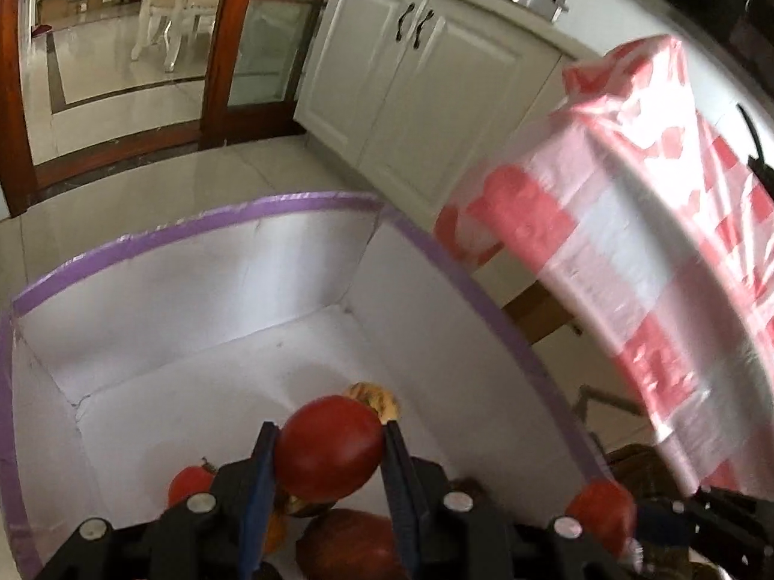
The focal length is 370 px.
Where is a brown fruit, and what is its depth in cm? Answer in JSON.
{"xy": [352, 550], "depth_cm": 17.0}
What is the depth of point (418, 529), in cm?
7.0
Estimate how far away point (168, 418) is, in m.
0.226
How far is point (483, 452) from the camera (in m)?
0.239
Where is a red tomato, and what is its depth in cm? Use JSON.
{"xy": [329, 449], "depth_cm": 10.0}
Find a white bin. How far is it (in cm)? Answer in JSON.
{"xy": [189, 284], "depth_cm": 20.5}
